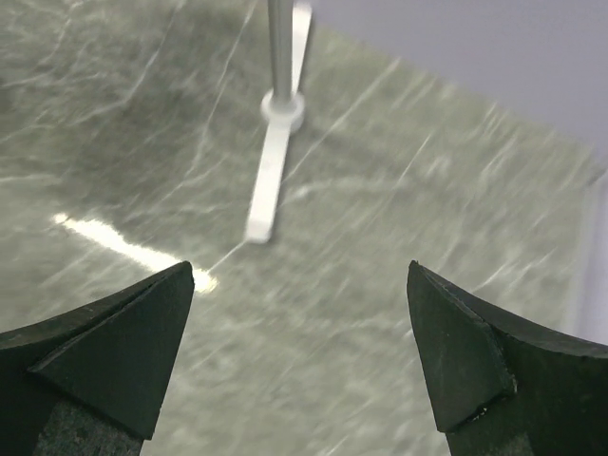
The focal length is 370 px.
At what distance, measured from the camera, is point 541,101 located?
539 mm

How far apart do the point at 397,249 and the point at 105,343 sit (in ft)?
1.367

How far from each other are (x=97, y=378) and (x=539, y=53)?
1.944 feet

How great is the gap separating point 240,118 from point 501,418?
1.599 ft

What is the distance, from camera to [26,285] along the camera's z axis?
15.73 inches

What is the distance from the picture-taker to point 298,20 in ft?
1.803

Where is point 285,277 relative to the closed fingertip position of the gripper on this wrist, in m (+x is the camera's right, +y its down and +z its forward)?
(-0.025, 0.043, 0.292)

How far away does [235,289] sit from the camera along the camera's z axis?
42.9cm

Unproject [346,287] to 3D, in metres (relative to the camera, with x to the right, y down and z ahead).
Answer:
(0.042, 0.074, 0.448)

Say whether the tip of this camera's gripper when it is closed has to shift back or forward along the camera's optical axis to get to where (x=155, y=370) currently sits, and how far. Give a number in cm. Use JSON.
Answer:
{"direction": "back", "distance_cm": 3.5}

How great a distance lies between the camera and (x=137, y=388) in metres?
0.103

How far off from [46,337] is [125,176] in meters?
0.428

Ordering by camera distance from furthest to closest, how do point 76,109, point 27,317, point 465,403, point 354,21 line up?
point 354,21
point 76,109
point 27,317
point 465,403

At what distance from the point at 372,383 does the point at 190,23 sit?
0.553 m

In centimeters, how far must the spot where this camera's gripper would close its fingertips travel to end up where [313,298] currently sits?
29.6

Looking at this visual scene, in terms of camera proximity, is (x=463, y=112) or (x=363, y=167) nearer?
(x=363, y=167)

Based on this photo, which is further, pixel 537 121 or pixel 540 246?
pixel 537 121

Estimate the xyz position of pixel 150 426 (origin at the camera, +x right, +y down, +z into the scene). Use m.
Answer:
(-0.048, 0.060, 0.112)

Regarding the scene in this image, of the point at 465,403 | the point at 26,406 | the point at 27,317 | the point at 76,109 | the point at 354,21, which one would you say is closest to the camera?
the point at 26,406

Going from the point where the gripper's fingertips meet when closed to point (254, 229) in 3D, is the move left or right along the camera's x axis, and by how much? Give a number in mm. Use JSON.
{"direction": "left", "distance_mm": 60}

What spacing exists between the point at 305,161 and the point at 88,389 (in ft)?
1.430

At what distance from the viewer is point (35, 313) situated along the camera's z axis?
1.286ft

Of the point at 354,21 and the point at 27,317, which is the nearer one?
the point at 27,317

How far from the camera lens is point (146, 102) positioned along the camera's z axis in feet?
1.624

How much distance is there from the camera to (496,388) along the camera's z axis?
76mm

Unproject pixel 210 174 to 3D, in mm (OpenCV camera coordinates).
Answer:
(-127, -65, 472)

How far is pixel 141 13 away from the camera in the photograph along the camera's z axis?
21.37 inches
